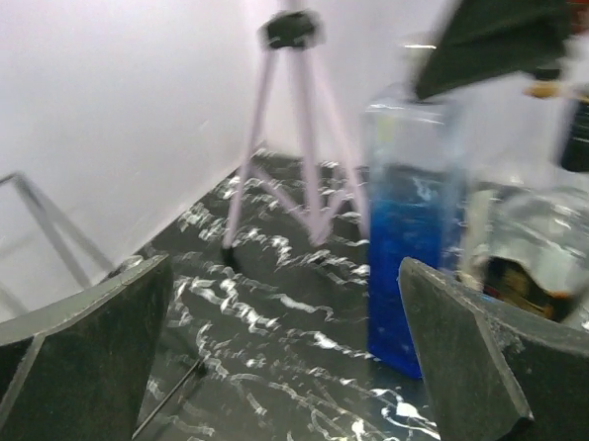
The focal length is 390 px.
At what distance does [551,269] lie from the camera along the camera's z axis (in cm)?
25.3

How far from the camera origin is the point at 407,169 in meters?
0.261

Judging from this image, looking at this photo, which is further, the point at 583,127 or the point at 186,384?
the point at 186,384

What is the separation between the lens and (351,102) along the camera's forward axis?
2.304 feet

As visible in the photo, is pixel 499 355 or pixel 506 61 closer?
pixel 499 355

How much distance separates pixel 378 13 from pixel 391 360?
0.501 metres

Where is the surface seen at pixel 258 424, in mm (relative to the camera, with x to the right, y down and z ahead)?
(-34, 194, 366)

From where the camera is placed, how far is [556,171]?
0.244 m

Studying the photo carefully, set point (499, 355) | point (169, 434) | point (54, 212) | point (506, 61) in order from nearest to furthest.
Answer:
point (499, 355) < point (506, 61) < point (169, 434) < point (54, 212)

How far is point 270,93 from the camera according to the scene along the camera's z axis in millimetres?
794

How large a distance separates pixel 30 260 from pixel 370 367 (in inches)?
17.04

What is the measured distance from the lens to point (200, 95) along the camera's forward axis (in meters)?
0.687

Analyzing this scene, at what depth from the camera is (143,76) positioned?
22.81 inches

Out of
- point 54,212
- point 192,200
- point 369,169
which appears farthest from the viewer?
point 192,200

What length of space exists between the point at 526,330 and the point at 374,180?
8.33 inches

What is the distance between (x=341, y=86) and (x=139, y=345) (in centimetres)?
65.4

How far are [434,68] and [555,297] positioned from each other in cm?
17.4

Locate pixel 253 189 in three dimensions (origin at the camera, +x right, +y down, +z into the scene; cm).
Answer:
(-7.5, -5.8, 72.0)

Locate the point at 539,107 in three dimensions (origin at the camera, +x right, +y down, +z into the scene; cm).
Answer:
(22.1, -10.2, 34.8)

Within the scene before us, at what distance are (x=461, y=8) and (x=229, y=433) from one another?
0.379 metres

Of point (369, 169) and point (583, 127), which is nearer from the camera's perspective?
point (583, 127)

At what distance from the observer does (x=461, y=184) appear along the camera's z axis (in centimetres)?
27.7

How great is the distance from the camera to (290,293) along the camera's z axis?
49.8 centimetres
